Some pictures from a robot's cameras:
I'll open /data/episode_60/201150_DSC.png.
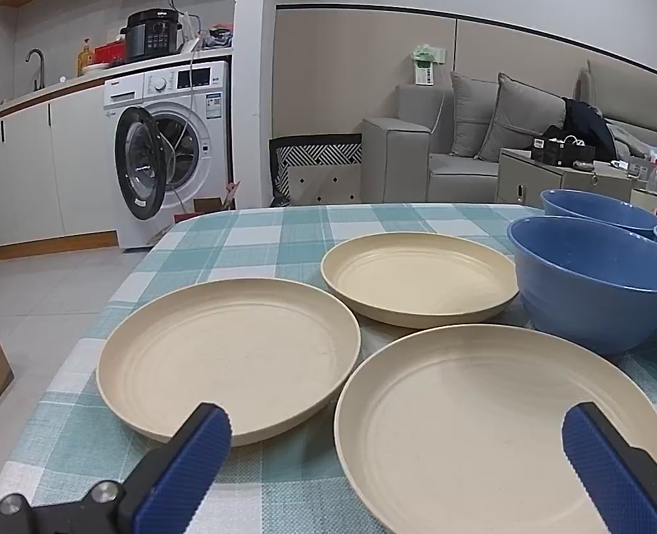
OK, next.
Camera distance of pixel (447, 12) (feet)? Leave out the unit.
6.3
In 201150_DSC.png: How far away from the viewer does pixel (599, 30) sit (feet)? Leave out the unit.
6.2
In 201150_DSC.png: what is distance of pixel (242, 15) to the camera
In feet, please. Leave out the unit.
4.8
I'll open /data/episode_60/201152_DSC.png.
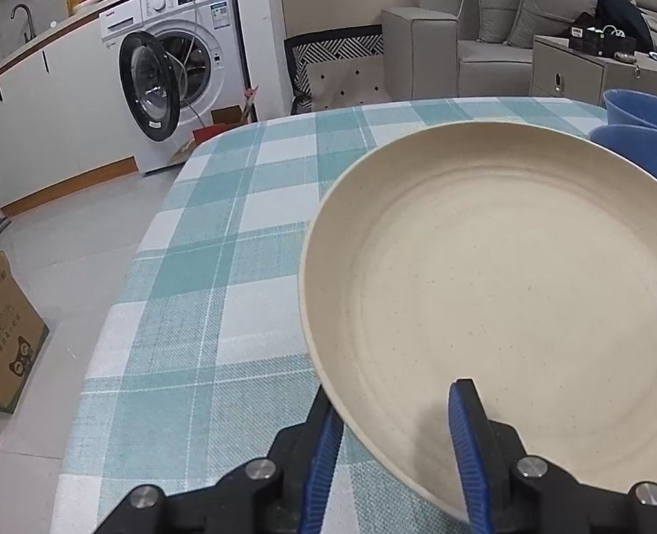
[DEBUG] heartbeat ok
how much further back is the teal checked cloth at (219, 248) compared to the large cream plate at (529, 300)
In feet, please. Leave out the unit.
0.6
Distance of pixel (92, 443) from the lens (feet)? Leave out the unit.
0.7
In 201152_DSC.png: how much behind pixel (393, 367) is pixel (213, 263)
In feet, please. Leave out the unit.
0.6
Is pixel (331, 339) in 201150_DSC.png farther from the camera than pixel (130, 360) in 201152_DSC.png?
Yes.
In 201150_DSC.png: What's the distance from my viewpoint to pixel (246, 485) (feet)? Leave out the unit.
0.6
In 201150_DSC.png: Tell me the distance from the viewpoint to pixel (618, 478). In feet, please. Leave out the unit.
0.2
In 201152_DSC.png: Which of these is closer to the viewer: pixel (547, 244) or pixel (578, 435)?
pixel (578, 435)
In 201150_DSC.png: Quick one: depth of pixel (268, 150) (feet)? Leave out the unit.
6.7
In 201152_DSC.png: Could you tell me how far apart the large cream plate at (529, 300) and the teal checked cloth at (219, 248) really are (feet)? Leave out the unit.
0.9
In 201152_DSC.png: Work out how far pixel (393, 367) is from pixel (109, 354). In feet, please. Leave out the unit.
0.8
